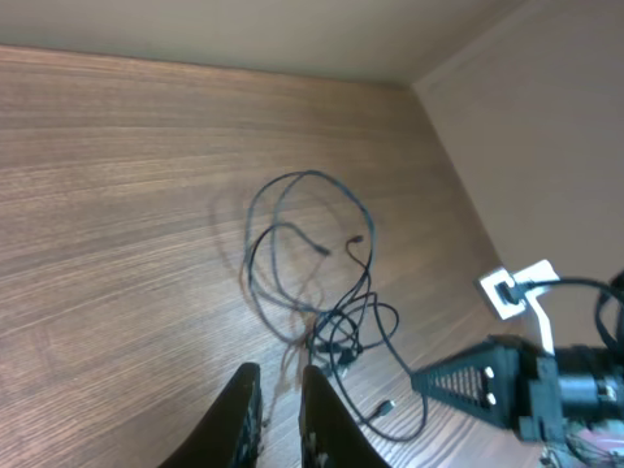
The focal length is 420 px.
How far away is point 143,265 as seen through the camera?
0.42 meters

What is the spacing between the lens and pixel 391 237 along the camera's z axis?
0.73m

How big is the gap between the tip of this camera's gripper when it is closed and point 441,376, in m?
0.31

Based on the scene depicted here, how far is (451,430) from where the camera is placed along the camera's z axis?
639 mm

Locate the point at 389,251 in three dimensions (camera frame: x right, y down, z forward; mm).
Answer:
(127, 29, 711)

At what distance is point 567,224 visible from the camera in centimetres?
89.9

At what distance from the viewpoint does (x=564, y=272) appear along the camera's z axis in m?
0.92

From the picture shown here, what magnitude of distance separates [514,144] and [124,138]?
805 mm

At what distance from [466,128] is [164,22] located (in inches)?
28.67

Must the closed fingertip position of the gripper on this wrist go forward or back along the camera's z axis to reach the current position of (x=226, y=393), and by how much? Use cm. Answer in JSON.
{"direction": "back", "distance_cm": 2.1}

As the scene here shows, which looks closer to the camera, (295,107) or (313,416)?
(313,416)

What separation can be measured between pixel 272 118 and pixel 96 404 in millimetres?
454

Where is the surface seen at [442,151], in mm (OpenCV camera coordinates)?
(306, -194, 1012)

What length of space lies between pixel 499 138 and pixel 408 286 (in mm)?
457

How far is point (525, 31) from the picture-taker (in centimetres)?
88.0

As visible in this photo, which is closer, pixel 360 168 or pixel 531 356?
pixel 531 356

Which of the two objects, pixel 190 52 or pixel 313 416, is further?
pixel 190 52

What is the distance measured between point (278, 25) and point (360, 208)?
0.30 m

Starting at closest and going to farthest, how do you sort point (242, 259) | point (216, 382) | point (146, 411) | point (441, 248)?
point (146, 411) < point (216, 382) < point (242, 259) < point (441, 248)

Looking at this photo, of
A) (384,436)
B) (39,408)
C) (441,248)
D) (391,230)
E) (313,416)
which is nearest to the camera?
(313,416)

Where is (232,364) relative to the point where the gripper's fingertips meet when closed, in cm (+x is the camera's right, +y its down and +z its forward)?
(-7.8, 10.4, 34.5)

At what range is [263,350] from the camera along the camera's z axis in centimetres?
47.3

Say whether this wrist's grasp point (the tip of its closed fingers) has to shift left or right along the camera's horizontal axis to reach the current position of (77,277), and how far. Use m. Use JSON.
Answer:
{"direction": "left", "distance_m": 0.207}

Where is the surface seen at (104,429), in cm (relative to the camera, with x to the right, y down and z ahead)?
(-17.3, 16.4, 33.9)

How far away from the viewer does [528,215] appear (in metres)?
0.94

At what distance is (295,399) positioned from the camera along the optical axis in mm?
477

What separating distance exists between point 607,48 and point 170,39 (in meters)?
0.78
